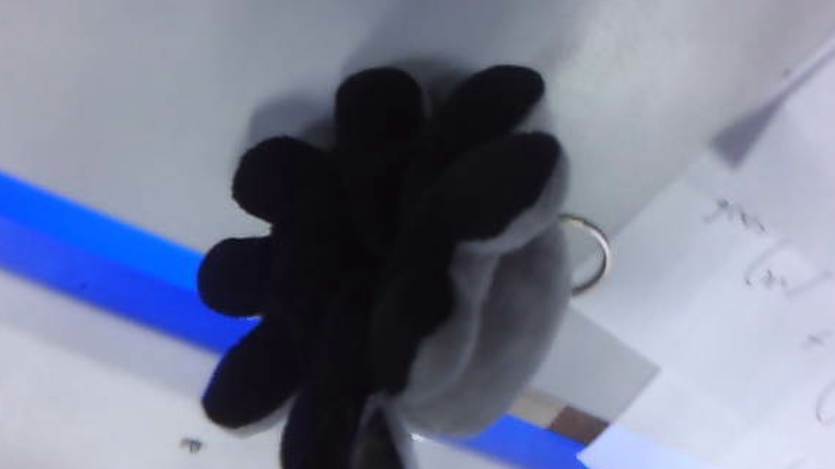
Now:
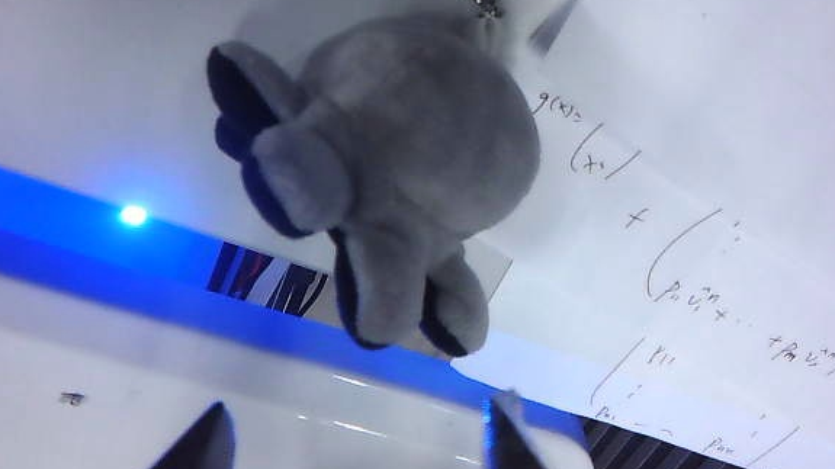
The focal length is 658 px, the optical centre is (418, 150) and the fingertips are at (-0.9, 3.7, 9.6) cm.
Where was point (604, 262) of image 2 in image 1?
[770, 380]
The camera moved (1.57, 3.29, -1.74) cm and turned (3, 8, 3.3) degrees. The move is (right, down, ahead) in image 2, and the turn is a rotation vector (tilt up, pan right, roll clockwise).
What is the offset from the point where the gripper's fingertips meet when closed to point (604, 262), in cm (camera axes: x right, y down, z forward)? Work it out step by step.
Match in image 1: (770, 380)
Lens distortion: small
With the camera's turn undone = (770, 380) rotated by (-3, -8, -3.3) degrees = (677, 386)
Disparity in y = 386 - 262 = 124 px
Pixels from centre = 386 - 150 = 236 px
Depth = (focal length * move down - pixels from centre * move ahead) / disparity = (658 * 3.29 - 236 * (-1.74)) / 124 = (2164.82 - (-410.64)) / 124 = 2575.46 / 124 = 20.8 cm
Right of the camera = (x - centre x) * depth / focal length = (604 - 418) * 20.8 / 658 = 5.9 cm
Down from the camera = (y - centre y) * depth / focal length = (262 - 150) * 20.8 / 658 = 3.5 cm
From the fingertips = (right, down, depth) - fingertips = (5.9, 3.5, 20.8) - (-0.9, 3.7, 9.6) = (6.8, -0.2, 11.2) cm
Would the fingertips close on that exact spot? no
